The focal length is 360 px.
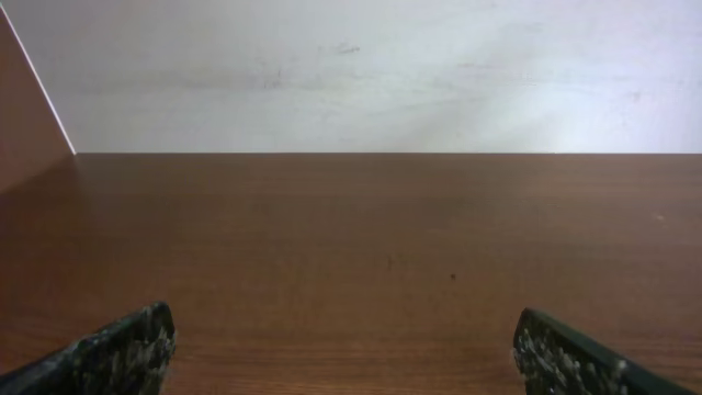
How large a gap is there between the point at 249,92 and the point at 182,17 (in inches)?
5.62

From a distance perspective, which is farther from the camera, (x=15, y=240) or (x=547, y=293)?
(x=15, y=240)

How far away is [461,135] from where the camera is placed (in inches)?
23.63

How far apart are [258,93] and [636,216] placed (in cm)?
56.2

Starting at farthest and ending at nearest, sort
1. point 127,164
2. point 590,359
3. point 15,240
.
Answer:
point 127,164, point 15,240, point 590,359

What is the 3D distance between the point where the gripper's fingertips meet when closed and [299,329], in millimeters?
223

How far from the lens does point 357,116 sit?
59.5 centimetres

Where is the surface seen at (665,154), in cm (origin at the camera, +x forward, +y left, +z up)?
(59.3, -52.8, 7.4)

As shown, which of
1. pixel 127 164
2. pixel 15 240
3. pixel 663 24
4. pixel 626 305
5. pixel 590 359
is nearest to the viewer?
pixel 590 359

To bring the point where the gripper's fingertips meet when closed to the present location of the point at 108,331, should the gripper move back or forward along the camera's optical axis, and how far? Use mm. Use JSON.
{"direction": "back", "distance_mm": 23}

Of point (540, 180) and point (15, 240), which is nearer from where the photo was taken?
point (15, 240)

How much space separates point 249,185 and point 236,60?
20.4cm

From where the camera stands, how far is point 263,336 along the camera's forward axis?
11.64 inches

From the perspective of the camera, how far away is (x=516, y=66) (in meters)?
0.54

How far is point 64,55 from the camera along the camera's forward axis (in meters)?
0.57

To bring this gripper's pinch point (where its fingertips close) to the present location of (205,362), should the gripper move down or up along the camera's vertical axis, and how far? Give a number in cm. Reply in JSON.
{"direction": "down", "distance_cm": 9.4}

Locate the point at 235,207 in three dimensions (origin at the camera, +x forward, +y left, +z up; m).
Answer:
(0.475, 0.155, -0.013)

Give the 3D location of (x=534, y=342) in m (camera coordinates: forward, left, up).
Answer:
(0.088, -0.045, -0.036)

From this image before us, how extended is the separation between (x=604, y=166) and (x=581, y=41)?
0.20 m

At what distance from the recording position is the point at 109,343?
0.07 meters

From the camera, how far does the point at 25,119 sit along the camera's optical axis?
0.57 meters

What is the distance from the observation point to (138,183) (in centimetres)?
54.3

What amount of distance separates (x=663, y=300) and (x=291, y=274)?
0.35 m

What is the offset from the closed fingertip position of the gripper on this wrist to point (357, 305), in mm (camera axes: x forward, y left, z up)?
(227, -6, -63)

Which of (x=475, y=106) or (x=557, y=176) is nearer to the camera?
(x=557, y=176)

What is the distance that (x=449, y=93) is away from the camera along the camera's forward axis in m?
0.57

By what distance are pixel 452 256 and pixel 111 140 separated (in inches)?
24.78
